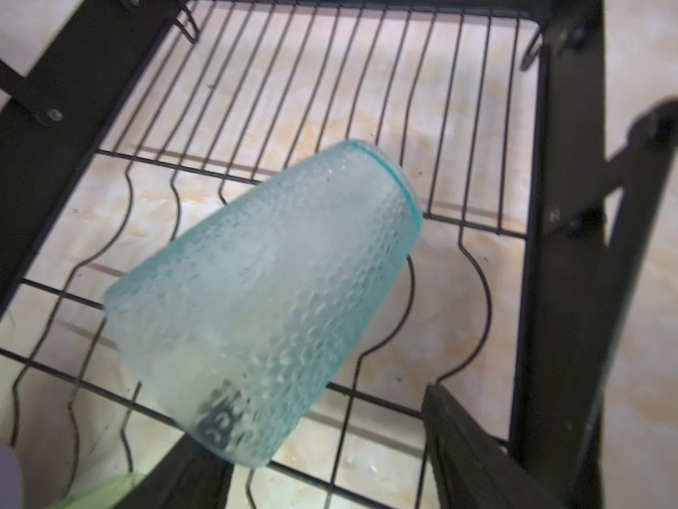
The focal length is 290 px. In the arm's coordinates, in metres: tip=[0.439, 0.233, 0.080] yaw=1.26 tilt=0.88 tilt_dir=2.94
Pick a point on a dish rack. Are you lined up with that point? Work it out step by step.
Dish rack: pixel (206, 90)
Going straight down, the gripper lands at: (344, 399)
Error right in the image: about -0.104 m
Error up in the image: about 0.208 m
Image right, in the arm's axes = (cos(yaw), sin(yaw)) = (cos(1.26), sin(1.26)) = (0.306, 0.952)
Image up, in the arm's axes = (-sin(yaw), cos(yaw)) = (-0.952, 0.306)
Move = error right * image right + error up * image up = -0.104 * (0.306, 0.952) + 0.208 * (-0.952, 0.306) = (-0.230, -0.035) m
Target = tip + move = (0.439, 0.233) + (-0.230, -0.035) = (0.209, 0.198) m
Length of the move = sqrt((-0.230)^2 + (-0.035)^2) = 0.233 m
Lined up (within 0.02 m)? 0.233 >= 0.02, so no
